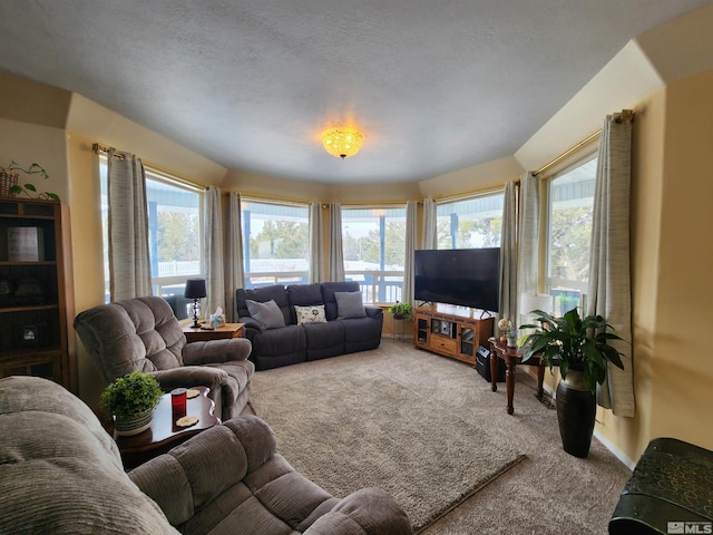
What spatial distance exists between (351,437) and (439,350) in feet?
7.52

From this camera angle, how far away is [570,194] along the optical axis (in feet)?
9.95

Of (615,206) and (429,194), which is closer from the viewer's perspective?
(615,206)

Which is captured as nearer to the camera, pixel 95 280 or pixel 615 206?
pixel 615 206

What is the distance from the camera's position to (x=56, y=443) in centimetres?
65

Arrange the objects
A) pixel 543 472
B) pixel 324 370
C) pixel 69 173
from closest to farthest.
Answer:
pixel 543 472 → pixel 69 173 → pixel 324 370

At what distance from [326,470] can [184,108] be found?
2997 millimetres

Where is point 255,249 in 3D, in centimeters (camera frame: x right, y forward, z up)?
(-165, 487, 30)

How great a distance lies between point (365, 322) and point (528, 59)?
3.53m

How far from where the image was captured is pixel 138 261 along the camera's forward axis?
9.65ft

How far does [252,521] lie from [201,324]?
2821mm

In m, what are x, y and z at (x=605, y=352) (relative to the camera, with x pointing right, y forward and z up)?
(1.62, 1.93, -0.55)

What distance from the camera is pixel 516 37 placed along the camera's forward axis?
166cm

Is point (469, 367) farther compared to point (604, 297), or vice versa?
point (469, 367)

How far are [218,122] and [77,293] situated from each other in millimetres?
1912

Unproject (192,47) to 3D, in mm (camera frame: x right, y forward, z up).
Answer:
(-962, 1741, 1288)

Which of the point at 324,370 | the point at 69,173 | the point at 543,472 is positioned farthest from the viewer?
the point at 324,370

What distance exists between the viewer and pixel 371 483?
1.83m

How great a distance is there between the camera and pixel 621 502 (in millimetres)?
1204

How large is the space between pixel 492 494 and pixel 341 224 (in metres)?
4.23

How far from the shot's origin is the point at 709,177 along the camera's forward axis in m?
1.65

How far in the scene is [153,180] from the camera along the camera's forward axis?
338cm

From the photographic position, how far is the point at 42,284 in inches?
89.0
